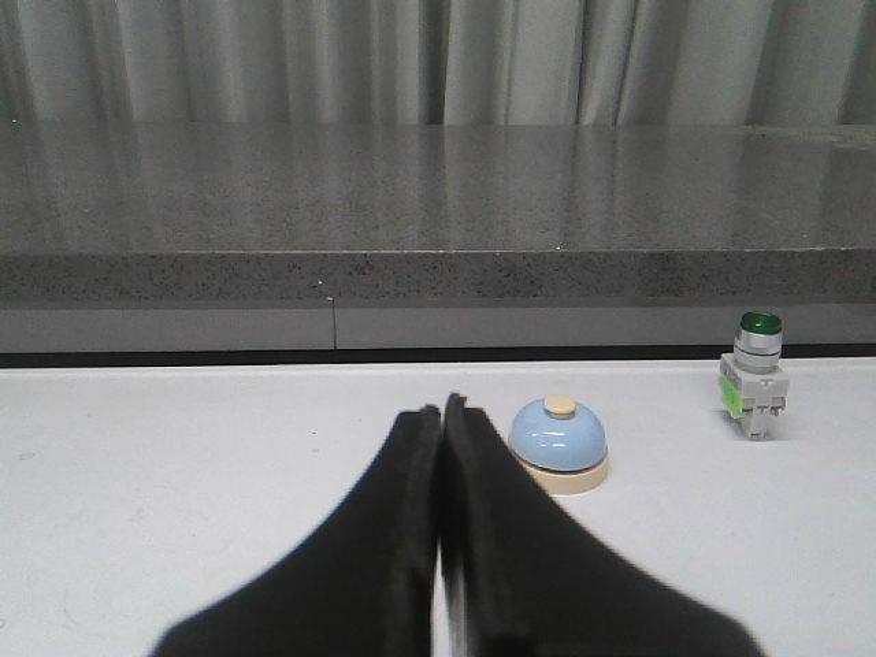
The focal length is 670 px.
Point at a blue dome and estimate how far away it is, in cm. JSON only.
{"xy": [549, 441], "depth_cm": 40.2}
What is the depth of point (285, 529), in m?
0.372
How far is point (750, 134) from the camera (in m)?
1.002
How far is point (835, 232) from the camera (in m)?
0.551
